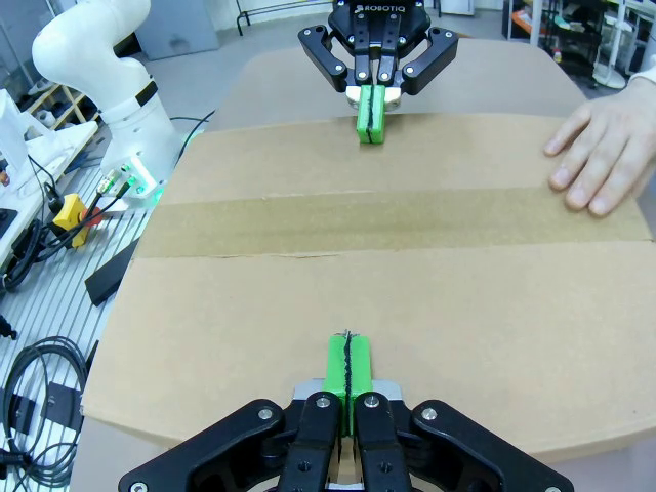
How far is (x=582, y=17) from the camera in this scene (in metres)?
1.788

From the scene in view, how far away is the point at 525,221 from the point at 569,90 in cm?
45.9

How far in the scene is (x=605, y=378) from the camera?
0.401 feet

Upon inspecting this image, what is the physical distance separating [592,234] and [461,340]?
0.108 meters

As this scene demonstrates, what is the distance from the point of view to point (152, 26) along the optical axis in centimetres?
288.1

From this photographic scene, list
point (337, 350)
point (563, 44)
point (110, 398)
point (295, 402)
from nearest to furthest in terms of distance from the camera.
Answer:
point (295, 402)
point (337, 350)
point (110, 398)
point (563, 44)

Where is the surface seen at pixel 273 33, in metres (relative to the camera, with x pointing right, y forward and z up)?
(-0.532, 3.098, 2.123)

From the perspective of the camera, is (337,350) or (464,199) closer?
(337,350)

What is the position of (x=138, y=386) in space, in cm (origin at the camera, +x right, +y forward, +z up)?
(-9.1, 15.5, -6.4)

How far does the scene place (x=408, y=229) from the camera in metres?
0.192

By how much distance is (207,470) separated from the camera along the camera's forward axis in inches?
3.11

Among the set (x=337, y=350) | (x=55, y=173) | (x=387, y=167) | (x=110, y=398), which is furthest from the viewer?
(x=55, y=173)

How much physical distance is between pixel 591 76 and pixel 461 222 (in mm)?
2976

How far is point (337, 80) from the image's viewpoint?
251 millimetres

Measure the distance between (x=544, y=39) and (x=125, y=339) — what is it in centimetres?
304.3

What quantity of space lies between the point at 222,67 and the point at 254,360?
3.155 m

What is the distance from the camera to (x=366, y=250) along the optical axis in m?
0.187

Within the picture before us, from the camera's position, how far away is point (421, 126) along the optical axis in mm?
256

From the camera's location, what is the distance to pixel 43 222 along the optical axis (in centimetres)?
65.8

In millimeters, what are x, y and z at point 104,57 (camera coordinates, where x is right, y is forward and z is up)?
(-344, 437, 301)

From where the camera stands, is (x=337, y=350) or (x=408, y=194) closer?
(x=337, y=350)

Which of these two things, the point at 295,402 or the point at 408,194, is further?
the point at 408,194

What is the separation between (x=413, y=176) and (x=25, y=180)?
39.18 inches
